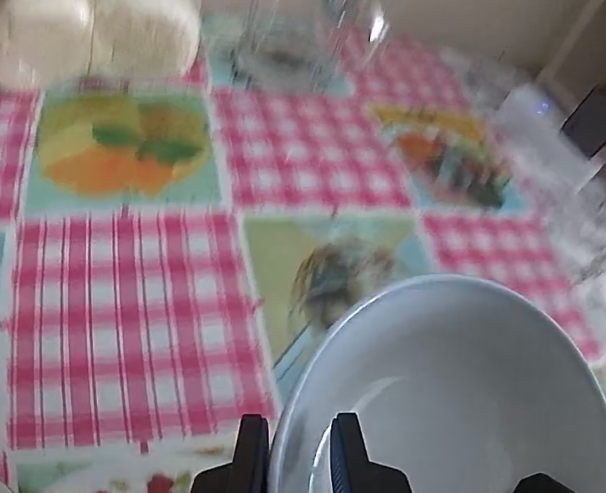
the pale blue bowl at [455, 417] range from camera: 0.149 metres
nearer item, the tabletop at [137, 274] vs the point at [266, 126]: The tabletop at [137, 274]
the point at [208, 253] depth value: 0.256 metres
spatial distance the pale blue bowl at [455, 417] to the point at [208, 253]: 0.157 metres
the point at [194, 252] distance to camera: 0.254 metres
